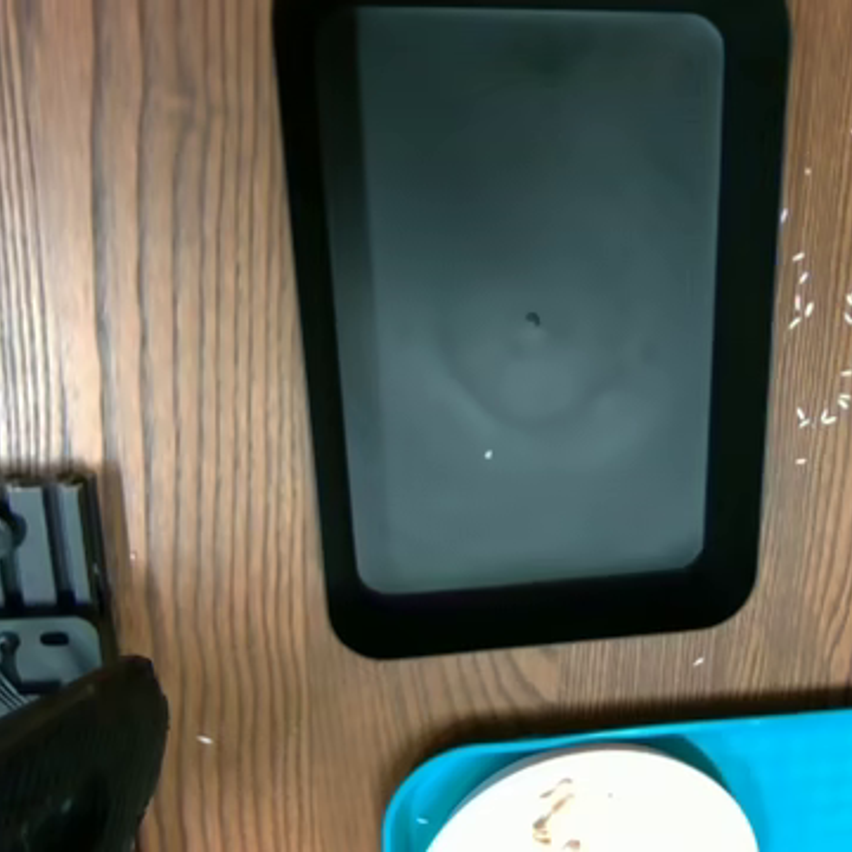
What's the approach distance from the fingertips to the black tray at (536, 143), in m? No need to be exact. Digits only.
0.26
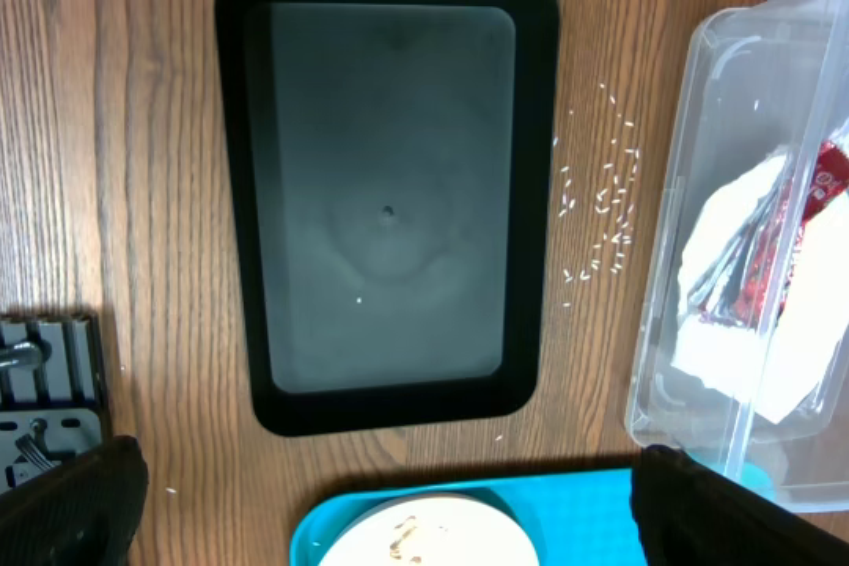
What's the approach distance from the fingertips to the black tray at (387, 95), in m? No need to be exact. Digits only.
0.26
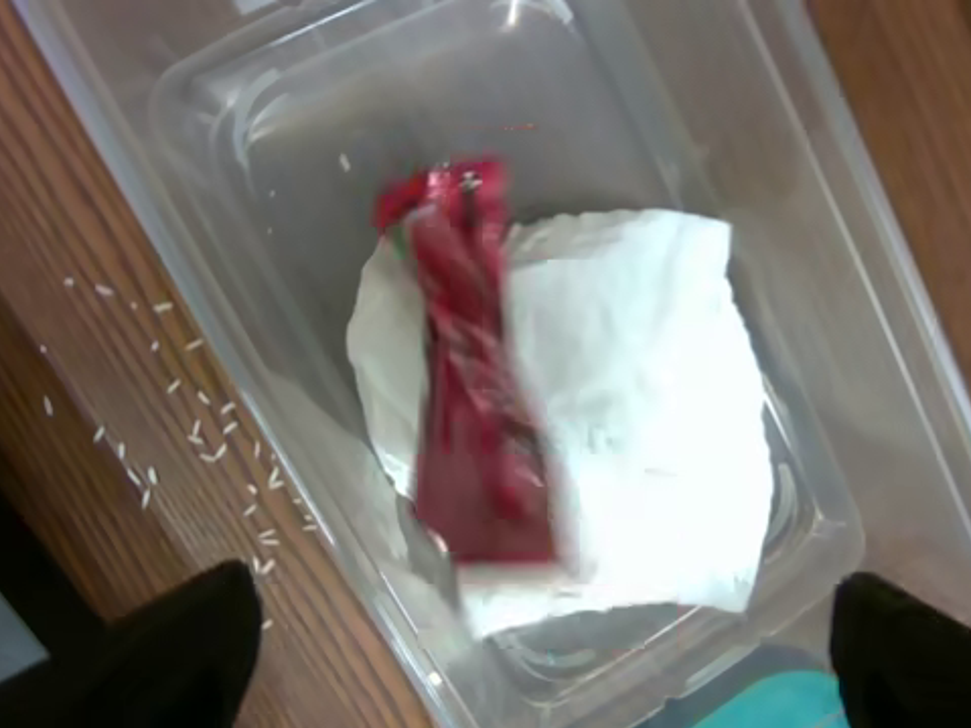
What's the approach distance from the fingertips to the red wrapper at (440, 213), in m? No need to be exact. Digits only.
0.15
